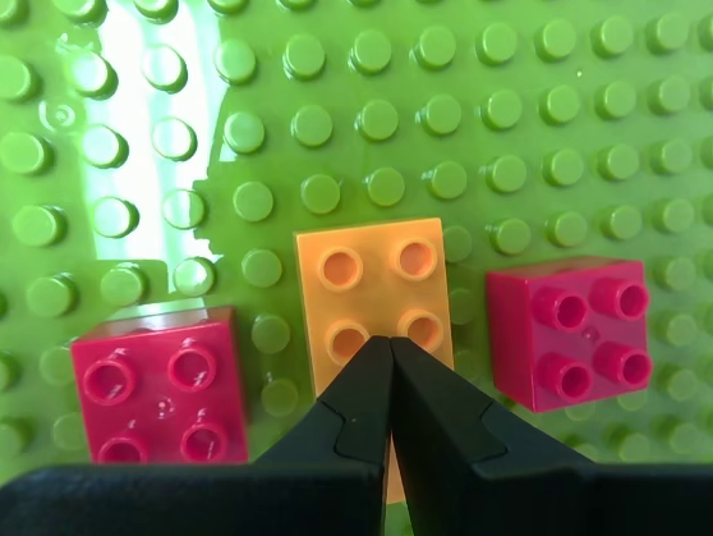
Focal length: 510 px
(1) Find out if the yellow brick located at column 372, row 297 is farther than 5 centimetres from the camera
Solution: yes
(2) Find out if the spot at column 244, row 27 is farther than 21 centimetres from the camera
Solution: no
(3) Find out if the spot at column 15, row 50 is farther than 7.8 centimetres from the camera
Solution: yes
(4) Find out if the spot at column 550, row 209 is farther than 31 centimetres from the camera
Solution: no
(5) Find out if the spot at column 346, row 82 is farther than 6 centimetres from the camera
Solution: yes
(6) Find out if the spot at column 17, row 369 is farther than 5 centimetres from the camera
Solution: yes
